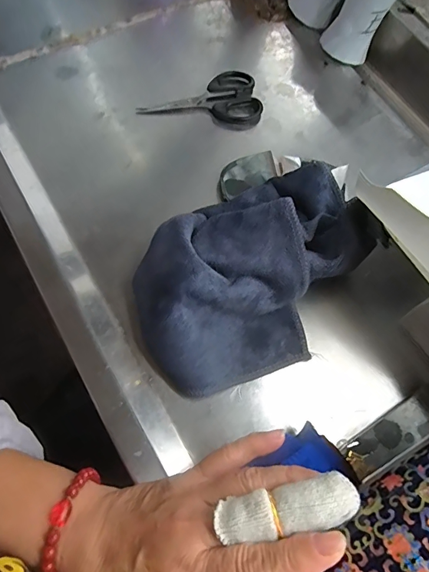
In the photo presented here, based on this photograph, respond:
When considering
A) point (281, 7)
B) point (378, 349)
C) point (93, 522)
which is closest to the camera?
point (93, 522)

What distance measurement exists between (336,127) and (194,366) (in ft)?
1.02

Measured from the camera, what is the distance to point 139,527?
8.95 inches

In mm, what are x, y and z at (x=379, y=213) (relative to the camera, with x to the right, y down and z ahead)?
(113, -49, 279)

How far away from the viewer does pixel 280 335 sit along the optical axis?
34.5cm

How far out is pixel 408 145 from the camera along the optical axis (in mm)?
450

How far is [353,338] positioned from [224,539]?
219 mm

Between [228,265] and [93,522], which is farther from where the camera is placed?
[228,265]

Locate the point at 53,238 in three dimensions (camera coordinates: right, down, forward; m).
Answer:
(-0.150, -0.044, 0.381)

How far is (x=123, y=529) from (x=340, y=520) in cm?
12.0

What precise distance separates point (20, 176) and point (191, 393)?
0.847 ft

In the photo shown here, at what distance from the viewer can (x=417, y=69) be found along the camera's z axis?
0.48 meters

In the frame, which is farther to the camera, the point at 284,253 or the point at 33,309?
the point at 33,309

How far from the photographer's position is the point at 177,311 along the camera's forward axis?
1.007 ft

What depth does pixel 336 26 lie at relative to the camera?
473 millimetres

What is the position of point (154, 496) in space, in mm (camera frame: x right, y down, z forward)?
(-36, 126, 244)

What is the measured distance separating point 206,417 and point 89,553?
0.12 metres

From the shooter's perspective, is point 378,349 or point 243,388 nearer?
point 243,388

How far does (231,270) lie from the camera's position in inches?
12.49

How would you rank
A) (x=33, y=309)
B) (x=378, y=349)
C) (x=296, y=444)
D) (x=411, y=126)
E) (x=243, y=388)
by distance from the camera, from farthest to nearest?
(x=33, y=309) → (x=411, y=126) → (x=378, y=349) → (x=243, y=388) → (x=296, y=444)

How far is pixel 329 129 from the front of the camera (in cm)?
44.7

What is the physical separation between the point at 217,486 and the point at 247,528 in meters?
0.03

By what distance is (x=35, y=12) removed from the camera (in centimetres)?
81.4
